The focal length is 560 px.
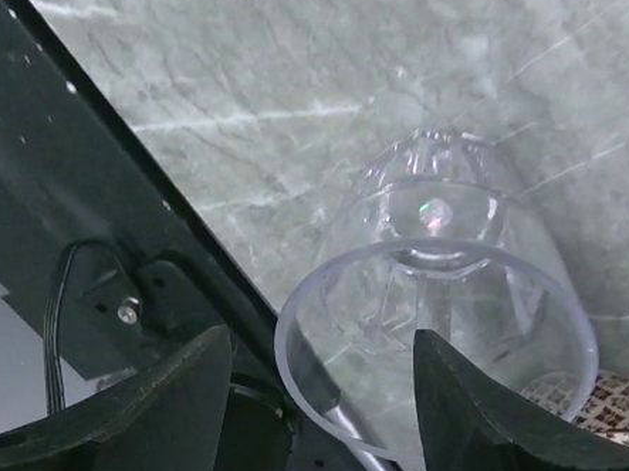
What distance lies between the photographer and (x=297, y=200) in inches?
9.09

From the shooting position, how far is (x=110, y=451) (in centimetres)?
7.3

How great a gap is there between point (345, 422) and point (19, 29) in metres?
0.235

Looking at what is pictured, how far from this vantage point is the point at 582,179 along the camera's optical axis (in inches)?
7.88

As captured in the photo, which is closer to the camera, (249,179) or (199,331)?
(249,179)

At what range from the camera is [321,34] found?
19.3 centimetres

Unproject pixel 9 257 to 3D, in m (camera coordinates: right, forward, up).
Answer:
(-0.149, 0.278, -0.011)

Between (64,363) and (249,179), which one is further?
(64,363)

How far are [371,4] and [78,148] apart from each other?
13.2 cm

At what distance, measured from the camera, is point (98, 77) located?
22.0 cm

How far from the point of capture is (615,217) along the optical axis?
20.5 cm

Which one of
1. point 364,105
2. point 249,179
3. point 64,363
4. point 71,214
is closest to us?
point 364,105

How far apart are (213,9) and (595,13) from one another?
0.124m

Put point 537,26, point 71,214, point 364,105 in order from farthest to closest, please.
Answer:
1. point 71,214
2. point 364,105
3. point 537,26

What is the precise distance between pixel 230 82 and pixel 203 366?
123 millimetres

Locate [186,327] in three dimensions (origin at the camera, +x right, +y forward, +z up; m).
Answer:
(-0.063, 0.276, -0.045)

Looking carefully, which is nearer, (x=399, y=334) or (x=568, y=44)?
(x=568, y=44)

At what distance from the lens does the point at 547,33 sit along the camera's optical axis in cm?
17.7

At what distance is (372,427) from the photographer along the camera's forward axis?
0.300 meters

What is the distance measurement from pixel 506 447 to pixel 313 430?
0.808ft

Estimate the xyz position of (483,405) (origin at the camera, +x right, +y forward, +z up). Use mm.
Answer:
(28, 89, -28)

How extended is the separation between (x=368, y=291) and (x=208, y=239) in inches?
2.99

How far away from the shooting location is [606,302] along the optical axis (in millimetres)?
226
